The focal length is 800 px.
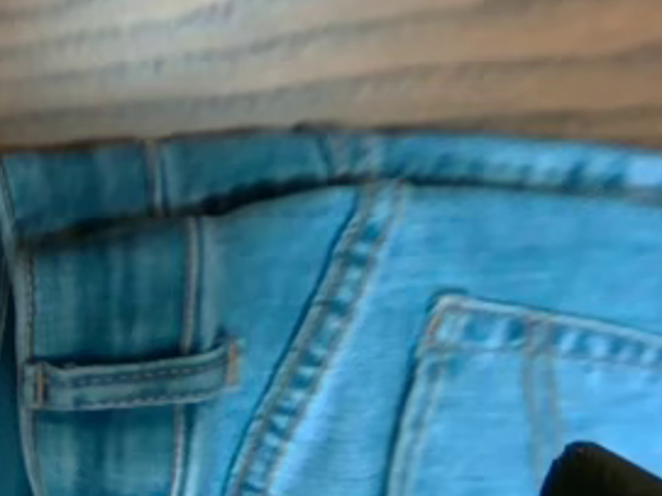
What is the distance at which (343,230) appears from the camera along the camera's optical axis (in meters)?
0.189

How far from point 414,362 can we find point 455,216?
0.038 metres

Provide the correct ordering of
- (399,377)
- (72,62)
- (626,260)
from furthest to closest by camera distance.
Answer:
(626,260), (399,377), (72,62)

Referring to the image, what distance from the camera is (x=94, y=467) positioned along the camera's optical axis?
0.177 meters

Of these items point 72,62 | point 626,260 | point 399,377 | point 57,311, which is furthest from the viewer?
point 626,260

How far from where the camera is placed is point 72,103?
18.1 cm

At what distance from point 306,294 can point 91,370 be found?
0.053m

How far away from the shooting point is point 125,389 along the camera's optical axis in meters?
0.166

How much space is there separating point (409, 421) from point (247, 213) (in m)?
0.075

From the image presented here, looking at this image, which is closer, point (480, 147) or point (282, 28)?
point (282, 28)

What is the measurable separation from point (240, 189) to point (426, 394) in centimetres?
7.4

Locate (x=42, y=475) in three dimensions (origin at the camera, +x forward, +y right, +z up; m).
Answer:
(0.179, -0.067, -0.053)

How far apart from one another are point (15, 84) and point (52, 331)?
0.060m

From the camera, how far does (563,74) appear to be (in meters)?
0.228

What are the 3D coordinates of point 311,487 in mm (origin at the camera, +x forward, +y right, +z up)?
(207, -6, -60)

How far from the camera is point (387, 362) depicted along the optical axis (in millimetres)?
205

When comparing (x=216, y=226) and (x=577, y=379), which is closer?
(x=216, y=226)

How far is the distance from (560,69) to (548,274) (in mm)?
56

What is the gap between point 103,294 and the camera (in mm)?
159

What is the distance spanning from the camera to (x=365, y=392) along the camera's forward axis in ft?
0.671

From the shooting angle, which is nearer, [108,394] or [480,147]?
[108,394]

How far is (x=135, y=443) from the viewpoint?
0.175 m

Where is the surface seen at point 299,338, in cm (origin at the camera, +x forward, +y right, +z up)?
(19.2, -0.8, -2.1)
